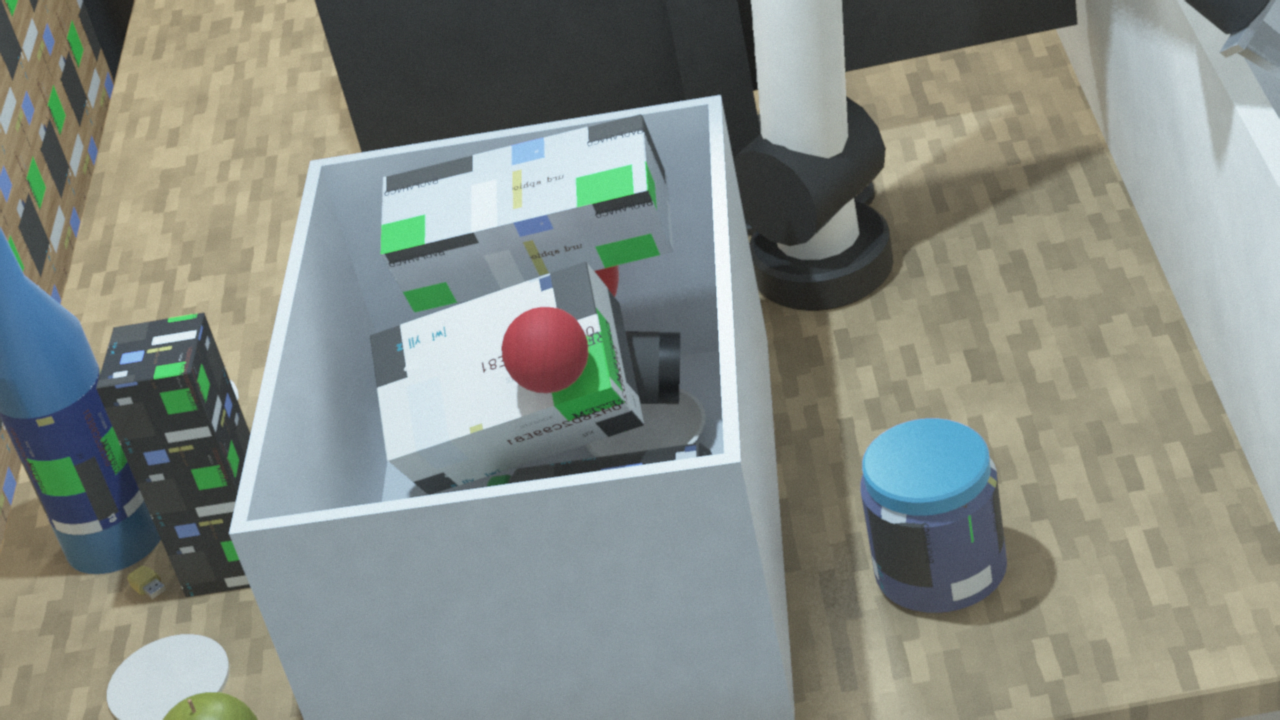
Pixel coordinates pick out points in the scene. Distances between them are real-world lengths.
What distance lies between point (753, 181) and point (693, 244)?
77 mm

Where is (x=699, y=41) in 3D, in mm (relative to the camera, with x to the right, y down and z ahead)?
(47, -253, 1769)

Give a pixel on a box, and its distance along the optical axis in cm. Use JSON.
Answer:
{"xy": [474, 396], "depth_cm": 148.7}

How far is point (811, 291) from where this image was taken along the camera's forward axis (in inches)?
67.23

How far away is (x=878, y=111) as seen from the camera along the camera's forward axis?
1932mm

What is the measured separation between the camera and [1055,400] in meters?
1.588

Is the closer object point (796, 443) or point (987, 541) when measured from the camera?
point (987, 541)

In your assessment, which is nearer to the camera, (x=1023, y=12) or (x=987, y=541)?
(x=987, y=541)

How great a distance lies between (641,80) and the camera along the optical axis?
181.7 centimetres

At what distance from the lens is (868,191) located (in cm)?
182.1

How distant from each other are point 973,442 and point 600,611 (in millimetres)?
269

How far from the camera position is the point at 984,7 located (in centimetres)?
180.2

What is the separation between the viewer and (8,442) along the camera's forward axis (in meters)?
2.196

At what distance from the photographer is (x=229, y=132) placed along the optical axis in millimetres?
2115

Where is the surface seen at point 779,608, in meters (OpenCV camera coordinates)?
(0.088, 0.156, 1.402)

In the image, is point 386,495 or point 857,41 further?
point 857,41

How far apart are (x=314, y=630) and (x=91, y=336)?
2.078ft

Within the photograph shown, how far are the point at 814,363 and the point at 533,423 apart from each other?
0.282 metres
